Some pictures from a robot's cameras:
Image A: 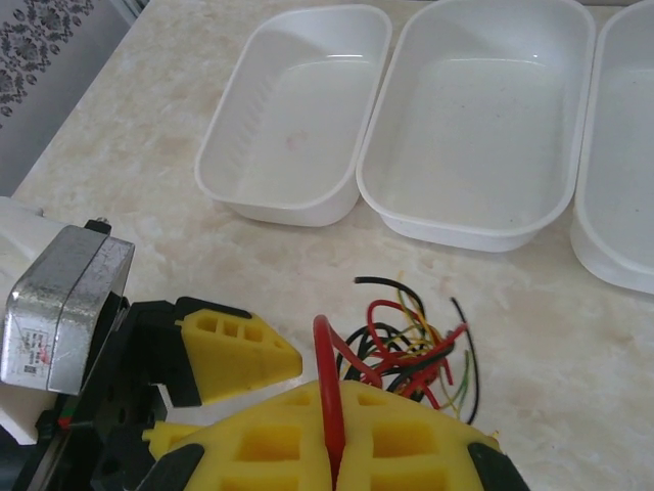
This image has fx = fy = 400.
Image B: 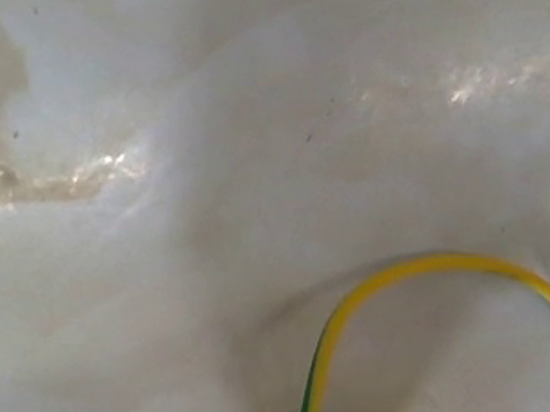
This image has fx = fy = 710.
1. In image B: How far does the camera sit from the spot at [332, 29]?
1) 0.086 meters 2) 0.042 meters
1
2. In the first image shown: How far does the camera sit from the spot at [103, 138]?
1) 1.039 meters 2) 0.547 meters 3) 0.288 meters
2
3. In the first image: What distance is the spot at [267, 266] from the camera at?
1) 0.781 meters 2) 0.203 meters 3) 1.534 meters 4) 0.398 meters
4
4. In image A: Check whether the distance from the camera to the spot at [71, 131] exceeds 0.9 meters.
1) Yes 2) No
2
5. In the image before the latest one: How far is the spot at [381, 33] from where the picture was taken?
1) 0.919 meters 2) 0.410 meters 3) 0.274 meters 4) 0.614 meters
2
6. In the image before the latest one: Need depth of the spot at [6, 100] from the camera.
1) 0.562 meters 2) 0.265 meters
1
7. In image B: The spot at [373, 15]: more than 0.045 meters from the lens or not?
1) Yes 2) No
1
